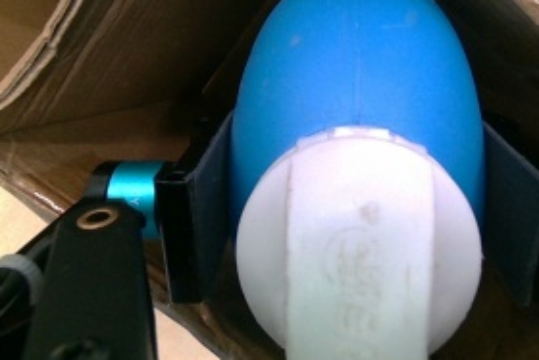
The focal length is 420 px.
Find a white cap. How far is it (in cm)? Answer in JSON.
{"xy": [359, 249], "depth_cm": 5.7}
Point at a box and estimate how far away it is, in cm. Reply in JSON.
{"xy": [89, 4], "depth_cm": 8.4}
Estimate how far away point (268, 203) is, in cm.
6.7
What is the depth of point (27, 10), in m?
0.164
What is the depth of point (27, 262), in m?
0.067
